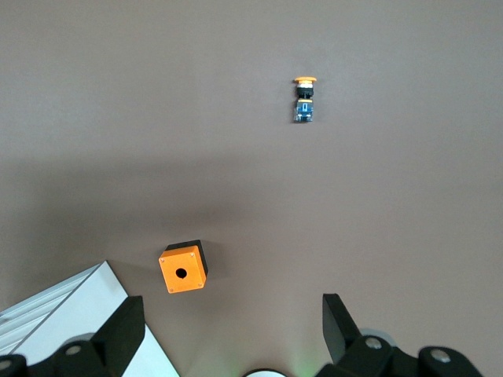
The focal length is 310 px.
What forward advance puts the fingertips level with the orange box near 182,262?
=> Roughly 0.409 meters ahead of the tips.
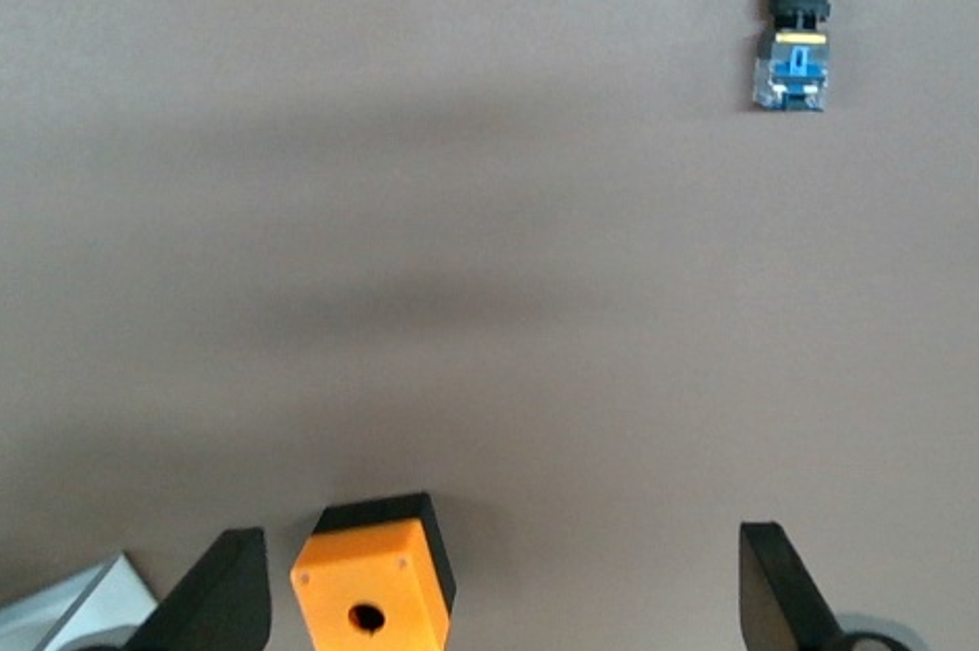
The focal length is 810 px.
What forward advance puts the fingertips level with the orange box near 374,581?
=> Roughly 0.274 meters ahead of the tips.
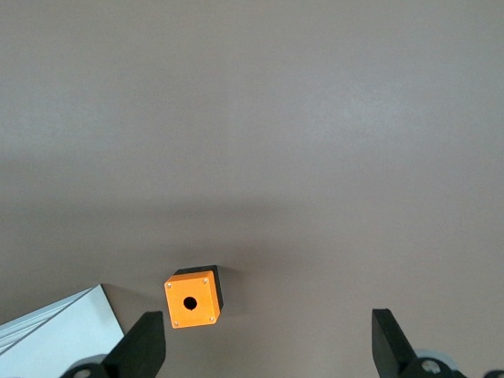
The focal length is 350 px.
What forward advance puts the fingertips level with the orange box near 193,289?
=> Roughly 0.380 meters ahead of the tips.
